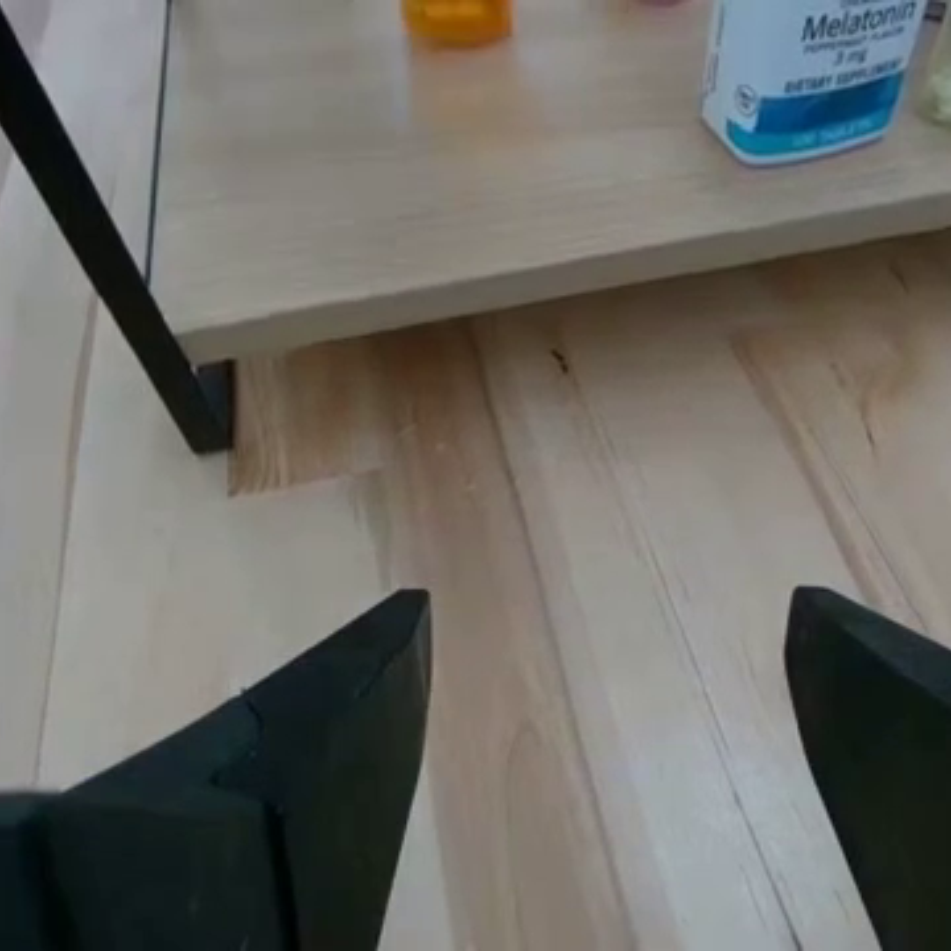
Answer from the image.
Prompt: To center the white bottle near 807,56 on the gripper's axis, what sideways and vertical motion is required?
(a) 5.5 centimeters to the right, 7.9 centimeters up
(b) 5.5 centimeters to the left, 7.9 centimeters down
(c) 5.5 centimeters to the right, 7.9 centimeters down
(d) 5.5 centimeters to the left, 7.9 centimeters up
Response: (a) 5.5 centimeters to the right, 7.9 centimeters up

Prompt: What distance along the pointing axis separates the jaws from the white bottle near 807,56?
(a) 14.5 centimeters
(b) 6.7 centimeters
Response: (a) 14.5 centimeters

